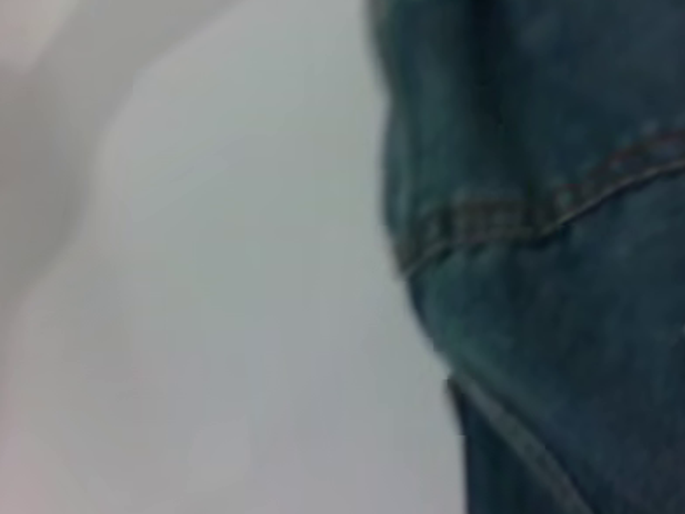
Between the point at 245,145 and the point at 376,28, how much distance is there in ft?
0.21

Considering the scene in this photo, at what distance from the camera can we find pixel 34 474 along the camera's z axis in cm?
36.3

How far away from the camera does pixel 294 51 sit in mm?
382

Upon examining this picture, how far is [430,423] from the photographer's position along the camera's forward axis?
29.3 cm

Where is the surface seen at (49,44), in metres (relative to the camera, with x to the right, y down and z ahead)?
(-0.125, -0.091, 0.456)

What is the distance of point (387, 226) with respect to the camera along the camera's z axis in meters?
0.32

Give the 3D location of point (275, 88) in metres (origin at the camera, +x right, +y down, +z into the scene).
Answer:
(-0.024, -0.061, 0.379)

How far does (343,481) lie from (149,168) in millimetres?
153

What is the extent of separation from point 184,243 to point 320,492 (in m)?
0.11

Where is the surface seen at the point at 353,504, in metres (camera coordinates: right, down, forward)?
(0.003, 0.068, 0.296)

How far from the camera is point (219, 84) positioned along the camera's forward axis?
0.40 meters

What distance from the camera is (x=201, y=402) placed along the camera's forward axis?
33.9cm

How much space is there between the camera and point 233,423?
0.33 m

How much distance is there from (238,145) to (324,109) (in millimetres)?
35

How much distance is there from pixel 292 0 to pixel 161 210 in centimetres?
9.2

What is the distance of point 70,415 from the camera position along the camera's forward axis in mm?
366

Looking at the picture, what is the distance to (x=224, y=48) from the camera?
40.1 centimetres

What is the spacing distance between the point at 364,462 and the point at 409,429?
1.6 centimetres
